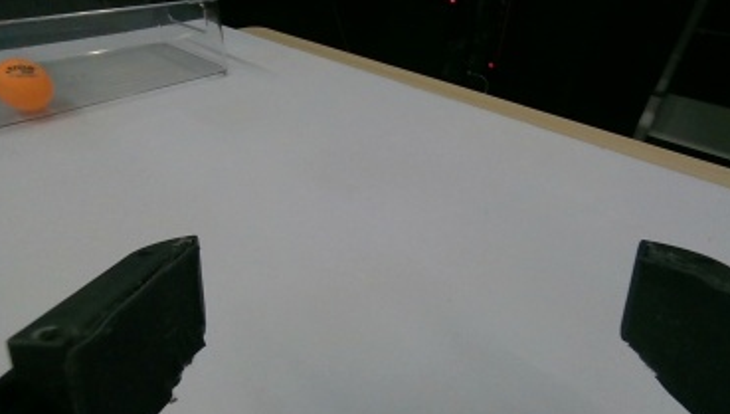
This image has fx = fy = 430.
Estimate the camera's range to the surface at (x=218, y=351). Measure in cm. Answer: 18.7 cm
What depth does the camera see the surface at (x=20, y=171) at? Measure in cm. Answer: 29.9 cm
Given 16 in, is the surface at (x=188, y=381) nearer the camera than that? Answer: Yep
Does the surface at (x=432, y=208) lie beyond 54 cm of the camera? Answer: Nope
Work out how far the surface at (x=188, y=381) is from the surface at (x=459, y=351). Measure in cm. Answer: 11.7 cm
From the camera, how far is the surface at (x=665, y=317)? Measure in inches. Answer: 3.0 in
